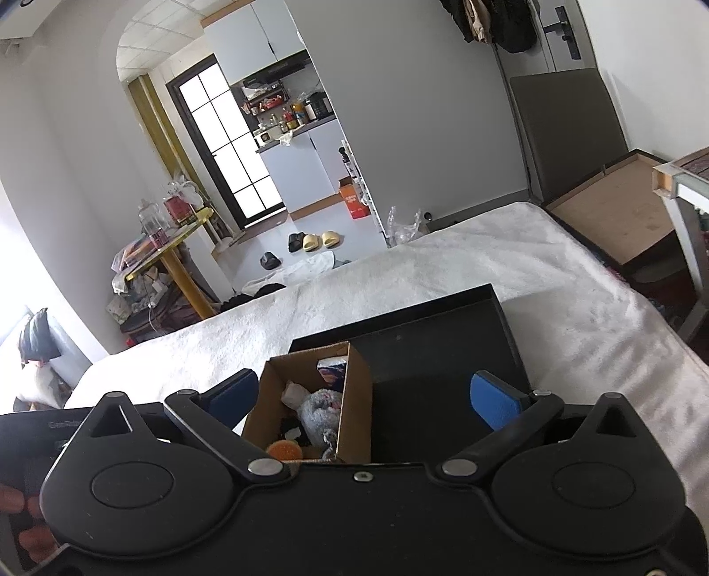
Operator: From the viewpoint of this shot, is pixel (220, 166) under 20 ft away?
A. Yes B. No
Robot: A
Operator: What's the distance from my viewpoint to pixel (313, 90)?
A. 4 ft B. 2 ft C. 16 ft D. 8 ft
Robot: D
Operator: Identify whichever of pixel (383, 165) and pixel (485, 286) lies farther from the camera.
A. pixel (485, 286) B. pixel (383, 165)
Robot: B
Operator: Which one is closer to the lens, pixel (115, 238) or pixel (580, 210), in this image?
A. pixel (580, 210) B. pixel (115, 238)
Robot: A
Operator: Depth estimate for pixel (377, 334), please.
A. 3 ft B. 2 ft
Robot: B
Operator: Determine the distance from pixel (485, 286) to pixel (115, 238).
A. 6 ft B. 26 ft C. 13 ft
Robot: A
